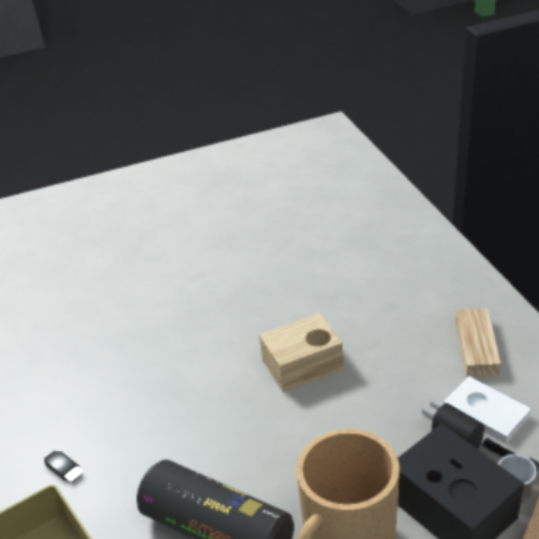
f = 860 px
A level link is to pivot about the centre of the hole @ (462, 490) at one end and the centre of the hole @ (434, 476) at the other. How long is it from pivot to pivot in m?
0.027 metres.
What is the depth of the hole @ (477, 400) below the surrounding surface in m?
0.008 metres.
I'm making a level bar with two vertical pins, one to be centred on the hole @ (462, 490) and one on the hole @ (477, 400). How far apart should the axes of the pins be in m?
0.142 metres.
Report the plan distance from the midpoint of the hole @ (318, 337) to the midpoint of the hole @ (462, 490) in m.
0.241 metres.
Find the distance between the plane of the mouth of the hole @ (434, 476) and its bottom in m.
0.016 metres.
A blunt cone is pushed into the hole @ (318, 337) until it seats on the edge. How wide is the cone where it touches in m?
0.027 metres.
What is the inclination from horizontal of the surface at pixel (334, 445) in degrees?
89°.
